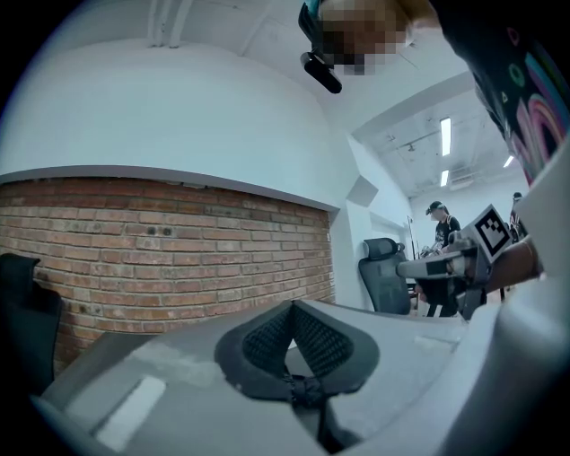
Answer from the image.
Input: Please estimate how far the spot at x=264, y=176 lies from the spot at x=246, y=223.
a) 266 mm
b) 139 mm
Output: a)
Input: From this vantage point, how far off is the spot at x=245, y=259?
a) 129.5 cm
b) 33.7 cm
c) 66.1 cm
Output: c)
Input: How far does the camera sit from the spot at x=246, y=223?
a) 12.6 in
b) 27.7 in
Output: b)
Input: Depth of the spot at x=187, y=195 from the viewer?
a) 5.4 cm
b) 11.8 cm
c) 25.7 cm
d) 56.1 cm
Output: d)
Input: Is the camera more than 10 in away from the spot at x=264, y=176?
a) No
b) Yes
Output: b)
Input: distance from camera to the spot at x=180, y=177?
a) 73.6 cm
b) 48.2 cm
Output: b)
